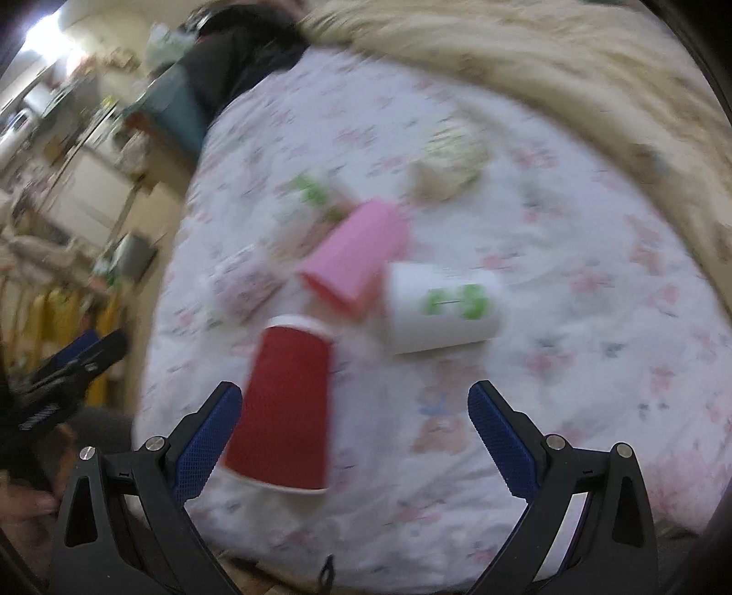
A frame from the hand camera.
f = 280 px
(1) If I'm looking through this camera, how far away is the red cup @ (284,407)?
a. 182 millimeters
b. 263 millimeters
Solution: a
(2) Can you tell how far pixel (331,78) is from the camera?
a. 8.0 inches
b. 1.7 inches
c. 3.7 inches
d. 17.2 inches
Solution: d
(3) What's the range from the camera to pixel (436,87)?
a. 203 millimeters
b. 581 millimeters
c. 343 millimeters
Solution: c
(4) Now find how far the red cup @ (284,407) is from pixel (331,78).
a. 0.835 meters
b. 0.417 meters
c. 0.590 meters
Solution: c
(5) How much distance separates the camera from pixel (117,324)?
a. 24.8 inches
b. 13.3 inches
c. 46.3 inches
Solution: c
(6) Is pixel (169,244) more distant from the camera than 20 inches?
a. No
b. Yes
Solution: b
